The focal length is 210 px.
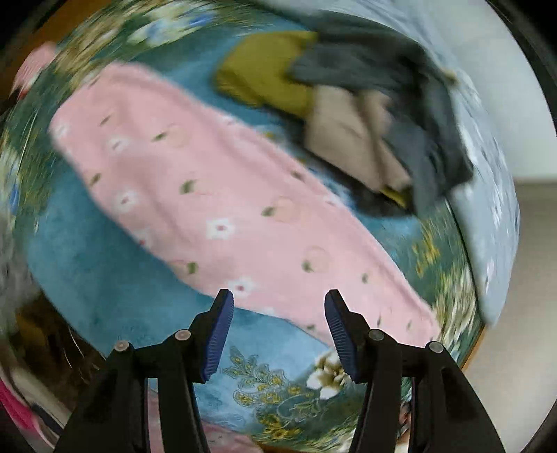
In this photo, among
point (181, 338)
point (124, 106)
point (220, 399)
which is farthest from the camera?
point (220, 399)

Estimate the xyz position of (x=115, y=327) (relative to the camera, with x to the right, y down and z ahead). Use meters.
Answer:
(-0.261, 0.146, 0.249)

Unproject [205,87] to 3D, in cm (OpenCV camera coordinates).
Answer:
(-11.9, -24.7, 27.7)

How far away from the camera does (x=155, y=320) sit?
0.893 ft

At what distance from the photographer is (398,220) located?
38.6 cm

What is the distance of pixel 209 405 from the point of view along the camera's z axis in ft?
0.962

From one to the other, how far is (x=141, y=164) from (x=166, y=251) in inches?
4.79

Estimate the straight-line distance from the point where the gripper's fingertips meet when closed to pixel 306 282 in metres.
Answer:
0.196

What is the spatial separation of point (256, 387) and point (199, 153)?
0.401 metres

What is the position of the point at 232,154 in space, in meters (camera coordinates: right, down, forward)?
(-0.064, -0.116, 0.283)

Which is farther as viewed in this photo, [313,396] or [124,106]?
[313,396]

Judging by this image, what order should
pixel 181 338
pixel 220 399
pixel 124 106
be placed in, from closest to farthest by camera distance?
pixel 181 338 → pixel 124 106 → pixel 220 399

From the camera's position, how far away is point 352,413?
0.402 meters

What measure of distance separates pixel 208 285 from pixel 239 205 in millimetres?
113

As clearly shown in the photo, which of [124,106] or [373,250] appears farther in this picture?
[373,250]

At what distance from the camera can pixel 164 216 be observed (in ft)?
0.798

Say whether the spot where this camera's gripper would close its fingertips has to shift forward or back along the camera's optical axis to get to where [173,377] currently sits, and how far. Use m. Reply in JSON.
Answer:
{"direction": "back", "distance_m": 0.075}

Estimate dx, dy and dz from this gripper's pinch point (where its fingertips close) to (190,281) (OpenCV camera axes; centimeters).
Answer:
(-11.0, 2.3, 12.2)

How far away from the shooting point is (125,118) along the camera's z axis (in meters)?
0.221

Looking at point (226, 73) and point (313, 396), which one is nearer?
point (226, 73)

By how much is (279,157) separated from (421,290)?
44.0cm

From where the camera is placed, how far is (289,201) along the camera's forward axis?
1.030 ft

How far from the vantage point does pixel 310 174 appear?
323 millimetres

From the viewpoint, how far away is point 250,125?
30.4cm

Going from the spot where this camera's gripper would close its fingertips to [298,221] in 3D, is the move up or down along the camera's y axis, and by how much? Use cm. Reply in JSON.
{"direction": "up", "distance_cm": 5.6}

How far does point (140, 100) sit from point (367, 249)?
44.9 centimetres

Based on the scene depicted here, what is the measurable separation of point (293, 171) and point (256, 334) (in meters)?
0.265
